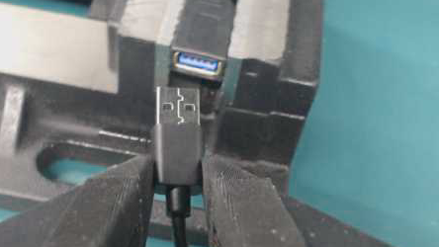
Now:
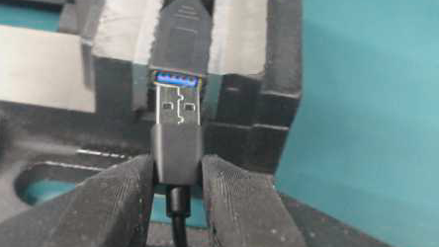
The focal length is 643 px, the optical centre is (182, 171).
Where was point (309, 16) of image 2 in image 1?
[333, 20]
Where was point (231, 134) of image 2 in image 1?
[249, 121]
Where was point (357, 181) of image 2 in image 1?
[372, 178]
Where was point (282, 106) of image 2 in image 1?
[298, 94]
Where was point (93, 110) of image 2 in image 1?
[116, 90]
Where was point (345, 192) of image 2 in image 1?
[359, 188]
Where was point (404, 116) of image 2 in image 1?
[423, 119]
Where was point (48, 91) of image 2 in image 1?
[74, 71]
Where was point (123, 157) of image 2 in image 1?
[142, 141]
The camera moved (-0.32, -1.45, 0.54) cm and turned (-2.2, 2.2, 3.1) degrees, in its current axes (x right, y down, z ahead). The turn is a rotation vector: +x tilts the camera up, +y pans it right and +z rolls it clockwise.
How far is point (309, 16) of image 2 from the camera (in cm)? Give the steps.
Match in image 1: (333, 20)
Lens distortion: small
With the camera's turn undone = (333, 20) rotated by (2.2, -2.2, -3.1) degrees = (300, -12)
Parallax in y = -12 - 16 = -28 px
Pixels from centre = -12 - 171 = -183 px
Depth = (focal length * move down - pixels from centre * move ahead) / parallax = (643 * (-1.45) - (-183) * 0.54) / (-28) = (-932.35 - (-98.82)) / (-28) = -833.53 / (-28) = 29.8 cm
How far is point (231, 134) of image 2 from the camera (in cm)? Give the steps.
Match in image 1: (249, 121)
Lens distortion: small
With the camera's turn undone = (249, 121) rotated by (2.2, -2.2, -3.1) degrees = (221, 93)
Parallax in y = 93 - 134 = -41 px
Pixels from centre = 93 - 171 = -78 px
Depth = (focal length * move down - pixels from centre * move ahead) / parallax = (643 * (-1.45) - (-78) * 0.54) / (-41) = (-932.35 - (-42.12)) / (-41) = -890.23 / (-41) = 21.7 cm
